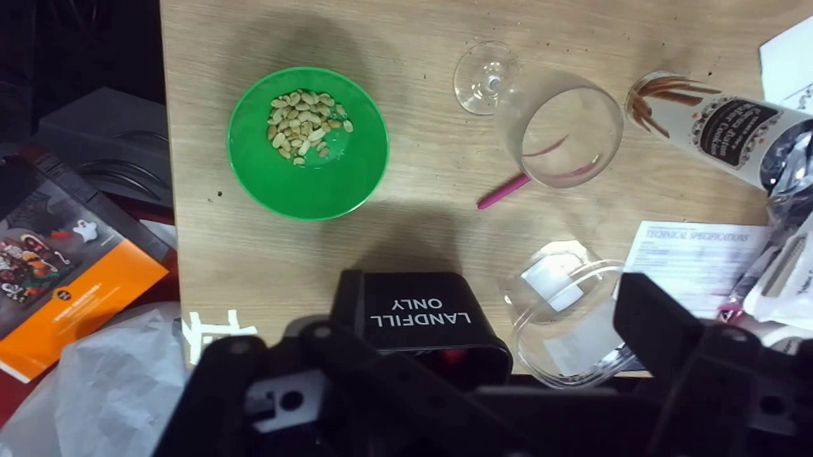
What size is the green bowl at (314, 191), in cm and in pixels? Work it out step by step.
True size: about 15.3 cm
Edge pixels: (227, 143), (388, 143)
Size in pixels = 388 - 227 = 161 px
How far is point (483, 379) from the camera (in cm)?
55.7
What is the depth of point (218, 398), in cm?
9.0
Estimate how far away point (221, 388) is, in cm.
9.3
